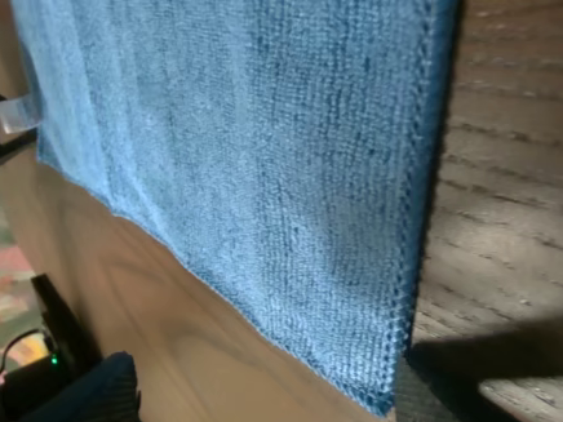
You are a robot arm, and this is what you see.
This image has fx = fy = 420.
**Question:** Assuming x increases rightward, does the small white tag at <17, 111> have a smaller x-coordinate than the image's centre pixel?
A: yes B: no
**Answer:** A

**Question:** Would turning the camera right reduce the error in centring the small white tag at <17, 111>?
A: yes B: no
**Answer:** B

